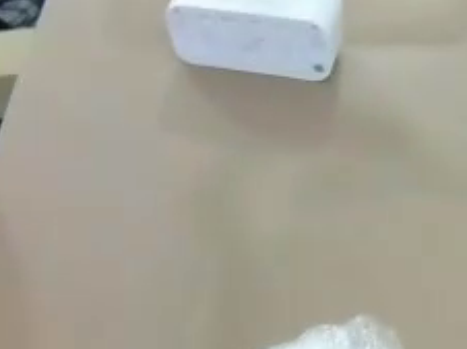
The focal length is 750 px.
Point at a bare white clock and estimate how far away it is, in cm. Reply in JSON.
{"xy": [255, 23], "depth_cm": 56.1}
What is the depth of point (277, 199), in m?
0.549
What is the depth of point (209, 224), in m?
0.541
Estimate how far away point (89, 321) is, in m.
0.506
